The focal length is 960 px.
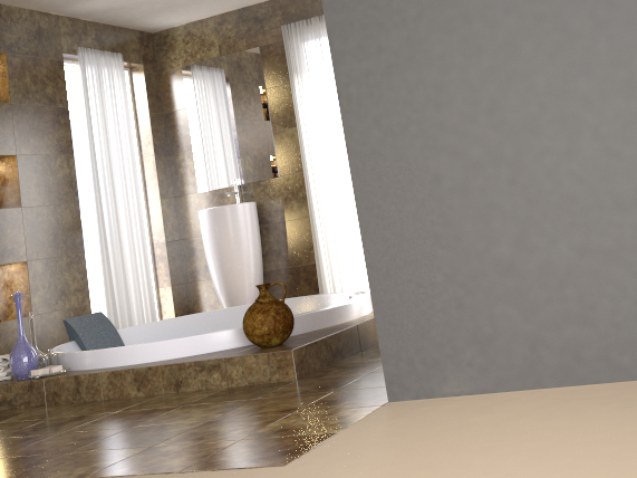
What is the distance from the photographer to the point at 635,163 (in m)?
2.91

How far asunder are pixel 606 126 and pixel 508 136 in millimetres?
309

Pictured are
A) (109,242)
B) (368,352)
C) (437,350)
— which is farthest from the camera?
(109,242)

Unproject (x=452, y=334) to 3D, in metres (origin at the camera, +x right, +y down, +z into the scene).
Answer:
(0.43, 0.30, 3.21)

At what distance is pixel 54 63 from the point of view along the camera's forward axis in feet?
23.1

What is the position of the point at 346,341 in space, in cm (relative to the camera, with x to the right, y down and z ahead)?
(13, 46, 465)

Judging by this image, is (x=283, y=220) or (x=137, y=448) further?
(x=283, y=220)

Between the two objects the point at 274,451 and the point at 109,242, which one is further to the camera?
the point at 109,242

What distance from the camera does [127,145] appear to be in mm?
7700

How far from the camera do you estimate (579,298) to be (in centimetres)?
302

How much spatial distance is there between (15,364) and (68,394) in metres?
0.35

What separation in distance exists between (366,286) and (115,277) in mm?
1865

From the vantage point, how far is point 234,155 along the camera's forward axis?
7937 mm

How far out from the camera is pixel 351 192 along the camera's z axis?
747 centimetres

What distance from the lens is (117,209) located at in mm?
7471

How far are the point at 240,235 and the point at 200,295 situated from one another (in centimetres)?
88

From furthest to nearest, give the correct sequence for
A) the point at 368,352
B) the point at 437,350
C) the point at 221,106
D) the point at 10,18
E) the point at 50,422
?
the point at 221,106, the point at 10,18, the point at 368,352, the point at 50,422, the point at 437,350

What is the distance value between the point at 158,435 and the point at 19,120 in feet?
12.6

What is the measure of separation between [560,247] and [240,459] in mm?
1134

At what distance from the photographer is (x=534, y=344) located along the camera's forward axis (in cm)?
310

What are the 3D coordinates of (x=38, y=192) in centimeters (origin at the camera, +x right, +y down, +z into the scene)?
(-194, -33, 679)

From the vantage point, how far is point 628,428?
2.43 m

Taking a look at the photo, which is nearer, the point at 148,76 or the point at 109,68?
the point at 109,68
